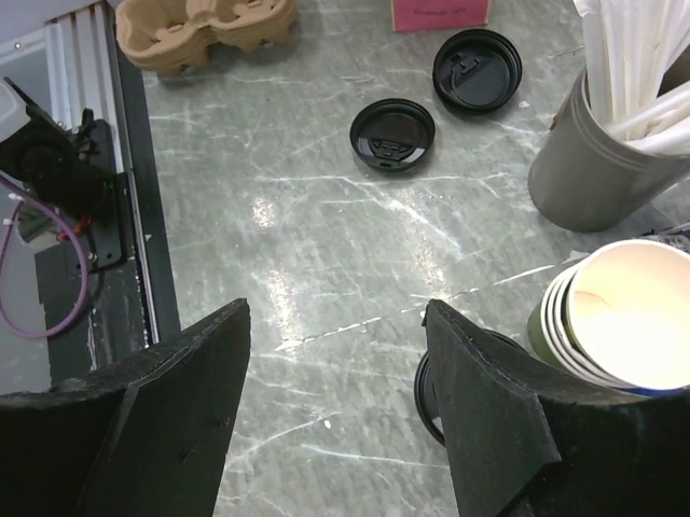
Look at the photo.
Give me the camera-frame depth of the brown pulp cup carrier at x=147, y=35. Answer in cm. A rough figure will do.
It's about 52 cm away.

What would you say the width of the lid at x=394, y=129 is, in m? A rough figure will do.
0.09 m

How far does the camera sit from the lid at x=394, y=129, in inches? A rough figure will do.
Around 19 in.

